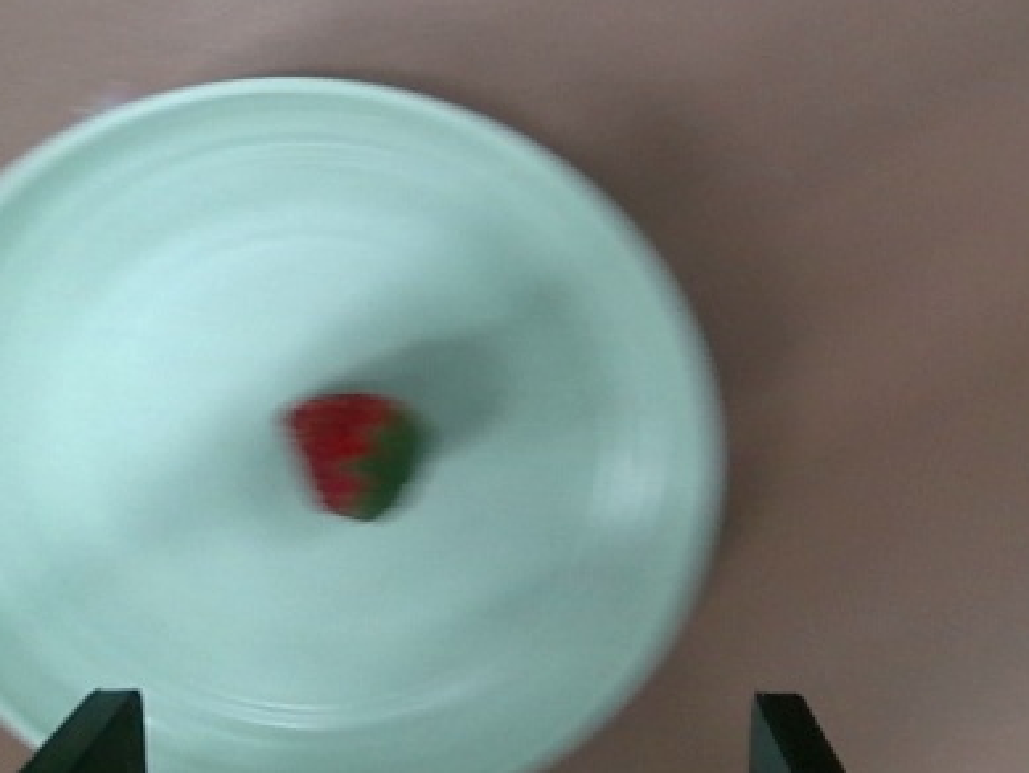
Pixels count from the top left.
The true width of the strawberry is 0.030 meters.
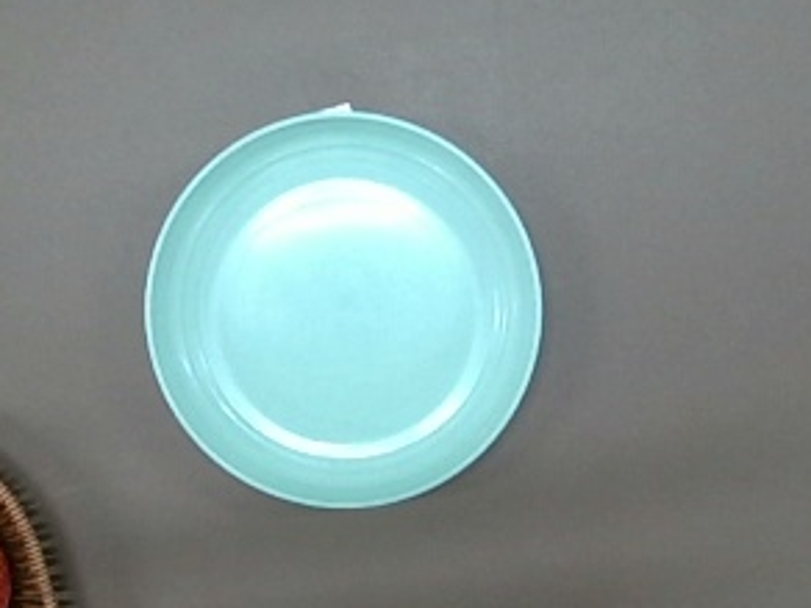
The true width of the plate near (343,304) is 0.195 meters.
